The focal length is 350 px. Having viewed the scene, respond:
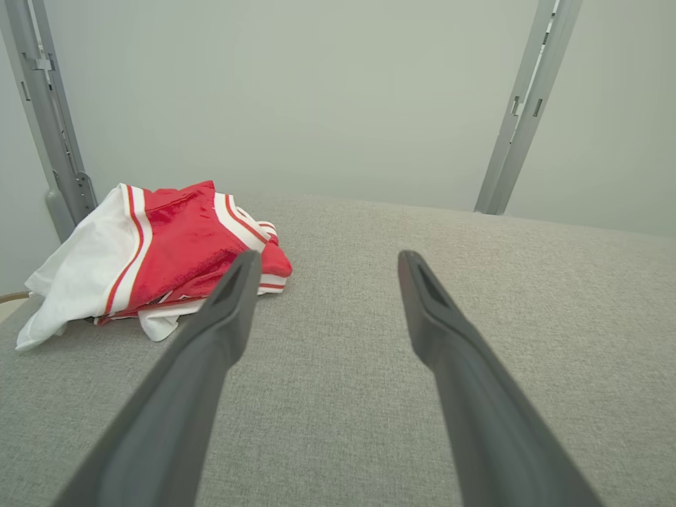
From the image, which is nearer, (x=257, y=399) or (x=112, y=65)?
(x=257, y=399)

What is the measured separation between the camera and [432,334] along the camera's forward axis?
0.081 m

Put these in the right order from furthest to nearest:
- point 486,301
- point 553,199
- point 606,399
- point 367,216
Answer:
1. point 553,199
2. point 367,216
3. point 486,301
4. point 606,399

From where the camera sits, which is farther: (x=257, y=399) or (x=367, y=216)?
(x=367, y=216)

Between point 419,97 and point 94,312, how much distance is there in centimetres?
69.5

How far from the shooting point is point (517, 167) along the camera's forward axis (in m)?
0.787

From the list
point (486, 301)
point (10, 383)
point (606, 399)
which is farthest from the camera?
point (486, 301)

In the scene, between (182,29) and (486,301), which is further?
(182,29)

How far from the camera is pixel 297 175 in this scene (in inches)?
31.84

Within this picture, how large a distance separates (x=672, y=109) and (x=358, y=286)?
84.3 centimetres

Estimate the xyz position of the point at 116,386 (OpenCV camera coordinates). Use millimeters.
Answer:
(-150, 90, 224)

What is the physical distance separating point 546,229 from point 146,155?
83.0cm

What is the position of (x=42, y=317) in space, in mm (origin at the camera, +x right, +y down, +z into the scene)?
(-212, 47, 231)

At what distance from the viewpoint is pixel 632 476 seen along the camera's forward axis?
21.2cm

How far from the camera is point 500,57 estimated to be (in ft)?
2.202

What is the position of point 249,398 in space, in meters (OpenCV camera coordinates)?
(-0.059, 0.096, 0.228)

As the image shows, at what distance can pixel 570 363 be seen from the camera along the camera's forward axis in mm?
275

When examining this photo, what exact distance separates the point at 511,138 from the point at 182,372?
84.1 centimetres

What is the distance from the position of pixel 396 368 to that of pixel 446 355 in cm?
19.2

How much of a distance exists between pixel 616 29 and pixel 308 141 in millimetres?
634

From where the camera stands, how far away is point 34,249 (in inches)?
25.55

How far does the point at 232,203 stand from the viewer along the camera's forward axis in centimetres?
29.4

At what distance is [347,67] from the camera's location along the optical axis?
2.256 feet
